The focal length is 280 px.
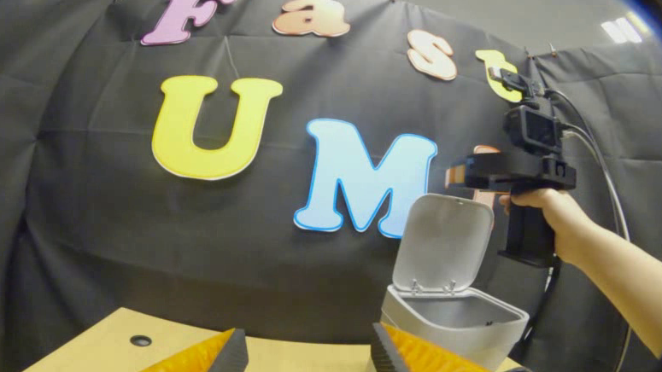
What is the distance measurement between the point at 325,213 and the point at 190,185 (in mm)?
283

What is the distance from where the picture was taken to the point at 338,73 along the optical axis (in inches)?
21.94

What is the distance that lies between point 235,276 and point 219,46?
0.589m

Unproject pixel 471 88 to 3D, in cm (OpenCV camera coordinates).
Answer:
(38.7, -30.9, 63.5)

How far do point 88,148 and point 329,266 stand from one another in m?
0.641

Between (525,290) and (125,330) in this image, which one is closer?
(125,330)

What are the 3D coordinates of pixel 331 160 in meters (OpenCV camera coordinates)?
(0.001, -0.056, 0.527)

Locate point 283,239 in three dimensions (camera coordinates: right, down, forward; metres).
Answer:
(-0.096, 0.122, 0.534)

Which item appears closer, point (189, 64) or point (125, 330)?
point (125, 330)

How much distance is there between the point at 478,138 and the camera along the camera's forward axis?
0.629 m

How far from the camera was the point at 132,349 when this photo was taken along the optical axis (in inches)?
12.40

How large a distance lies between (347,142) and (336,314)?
1.371 ft

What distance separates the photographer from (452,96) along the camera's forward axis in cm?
62.4

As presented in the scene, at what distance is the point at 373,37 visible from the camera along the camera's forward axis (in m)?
0.577

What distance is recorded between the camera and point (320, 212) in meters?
0.519

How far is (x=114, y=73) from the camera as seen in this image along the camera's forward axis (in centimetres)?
46.2

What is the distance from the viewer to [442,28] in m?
0.618

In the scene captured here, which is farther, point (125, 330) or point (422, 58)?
point (422, 58)

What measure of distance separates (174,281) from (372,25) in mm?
835

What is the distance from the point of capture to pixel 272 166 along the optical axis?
0.531 meters

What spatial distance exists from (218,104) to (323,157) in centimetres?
25.6
